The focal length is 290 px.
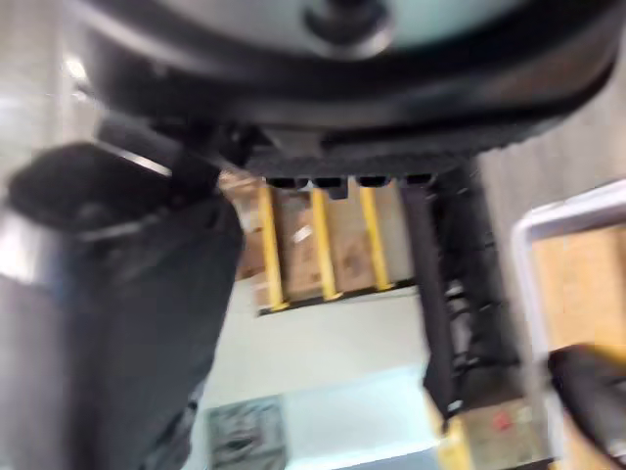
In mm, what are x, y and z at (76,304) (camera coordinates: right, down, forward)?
(-37, 10, 45)

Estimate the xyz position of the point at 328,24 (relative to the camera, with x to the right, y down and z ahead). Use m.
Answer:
(0.001, -0.032, 0.044)

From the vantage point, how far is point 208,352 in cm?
7.3

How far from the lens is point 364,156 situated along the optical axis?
0.07m

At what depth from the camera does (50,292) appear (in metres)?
0.04

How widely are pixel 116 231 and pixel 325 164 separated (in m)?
0.04

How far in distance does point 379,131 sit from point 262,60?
0.02 m

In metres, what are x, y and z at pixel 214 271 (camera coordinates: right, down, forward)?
(-0.023, 0.007, 0.065)

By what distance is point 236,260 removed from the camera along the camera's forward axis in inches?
2.85

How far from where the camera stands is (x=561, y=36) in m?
0.04

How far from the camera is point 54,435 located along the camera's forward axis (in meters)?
0.05

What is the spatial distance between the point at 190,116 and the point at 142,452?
0.240 ft

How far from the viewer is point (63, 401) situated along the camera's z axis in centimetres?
4.8

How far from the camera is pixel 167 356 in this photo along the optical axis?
0.06 metres

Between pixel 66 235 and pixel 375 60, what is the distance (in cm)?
5.4

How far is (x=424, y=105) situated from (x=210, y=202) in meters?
0.04

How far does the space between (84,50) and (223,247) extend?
0.04m

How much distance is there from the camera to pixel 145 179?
55 mm
